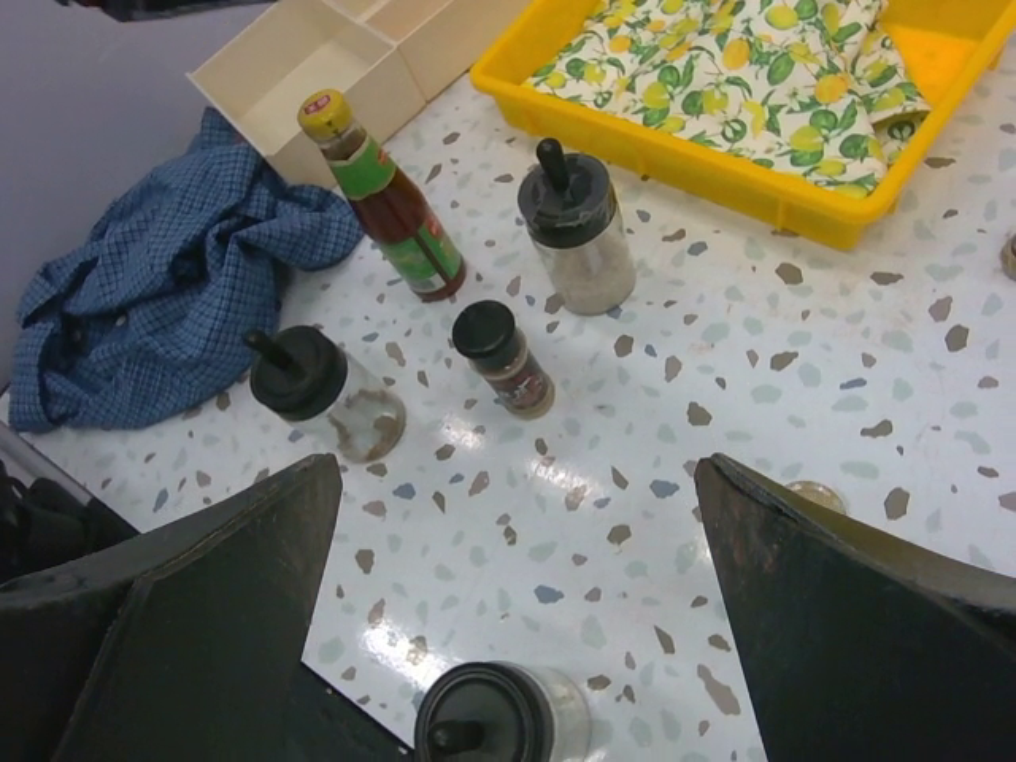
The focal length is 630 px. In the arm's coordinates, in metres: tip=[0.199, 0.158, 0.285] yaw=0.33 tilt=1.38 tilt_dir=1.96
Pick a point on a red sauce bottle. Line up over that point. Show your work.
Red sauce bottle: pixel (386, 199)
Spot straight below the gripper: (658, 621)
Gap right in the picture ≈ -0.145 m
Gap up in the picture ≈ 0.269 m
Picture right, in the arm's axes = (cos(yaw), sin(yaw)) = (cos(0.33), sin(0.33)) = (0.946, 0.324)
Picture up, in the arm's axes = (-sin(yaw), cos(yaw)) = (-0.324, 0.946)
Move = gap right × picture right + gap up × picture up = -0.145 × (0.946, 0.324) + 0.269 × (-0.324, 0.946) = (-0.224, 0.207) m
Goal = tip + move = (0.199, 0.158) + (-0.224, 0.207) = (-0.025, 0.365) m
Length of the move = √((-0.224)² + 0.207²) = 0.305 m
Lined up to begin with (within 0.02 m)? 0.305 ≥ 0.02, so no
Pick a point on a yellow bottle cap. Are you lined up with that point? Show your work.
Yellow bottle cap: pixel (326, 115)
Spot straight below the gripper: (658, 621)
Gap right in the picture ≈ -0.149 m
Gap up in the picture ≈ 0.275 m
Picture right, in the arm's axes = (cos(yaw), sin(yaw)) = (cos(0.33), sin(0.33)) = (0.946, 0.324)
Picture up, in the arm's axes = (-sin(yaw), cos(yaw)) = (-0.324, 0.946)
Move = gap right × picture right + gap up × picture up = -0.149 × (0.946, 0.324) + 0.275 × (-0.324, 0.946) = (-0.230, 0.212) m
Goal = tip + move = (0.199, 0.158) + (-0.230, 0.212) = (-0.031, 0.370) m
Length of the move = √((-0.230)² + 0.212²) = 0.313 m
Lined up (within 0.02 m)? 0.313 ≥ 0.02, so no
